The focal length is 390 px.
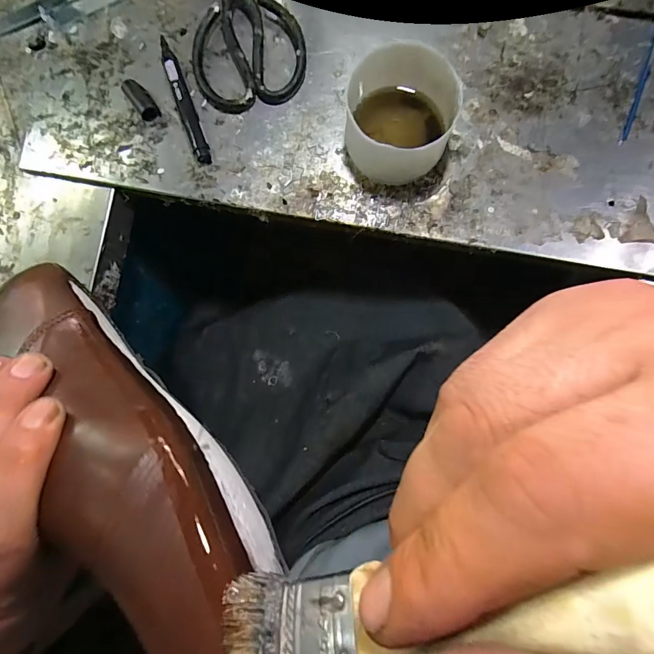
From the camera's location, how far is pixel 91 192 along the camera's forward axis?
381 mm

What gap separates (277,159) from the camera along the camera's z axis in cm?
37.2

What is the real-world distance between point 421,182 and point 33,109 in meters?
0.388

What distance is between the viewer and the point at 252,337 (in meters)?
0.574

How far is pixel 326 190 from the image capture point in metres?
0.368

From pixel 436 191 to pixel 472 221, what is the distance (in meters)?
0.043

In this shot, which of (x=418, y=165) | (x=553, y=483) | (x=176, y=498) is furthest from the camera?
(x=418, y=165)

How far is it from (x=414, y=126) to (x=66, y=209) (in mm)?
345

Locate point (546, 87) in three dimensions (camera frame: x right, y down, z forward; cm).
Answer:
(20.4, -22.4, 36.4)

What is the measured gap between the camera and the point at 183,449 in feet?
0.492

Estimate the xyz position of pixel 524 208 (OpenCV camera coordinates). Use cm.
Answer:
(18.2, -10.9, 36.0)

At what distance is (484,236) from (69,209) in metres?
0.401

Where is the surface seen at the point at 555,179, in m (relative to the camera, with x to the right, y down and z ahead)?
(0.210, -0.135, 0.359)

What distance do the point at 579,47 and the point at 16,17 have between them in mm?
559

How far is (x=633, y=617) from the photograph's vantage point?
0.199ft

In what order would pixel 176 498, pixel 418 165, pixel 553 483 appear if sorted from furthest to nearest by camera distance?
pixel 418 165, pixel 176 498, pixel 553 483

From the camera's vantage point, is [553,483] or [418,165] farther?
[418,165]

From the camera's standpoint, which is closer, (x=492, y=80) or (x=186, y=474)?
(x=186, y=474)

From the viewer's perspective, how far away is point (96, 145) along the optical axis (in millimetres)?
380

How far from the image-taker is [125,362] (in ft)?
0.649

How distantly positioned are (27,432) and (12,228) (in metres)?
0.342

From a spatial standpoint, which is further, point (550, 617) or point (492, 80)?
point (492, 80)

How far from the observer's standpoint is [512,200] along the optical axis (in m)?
0.360
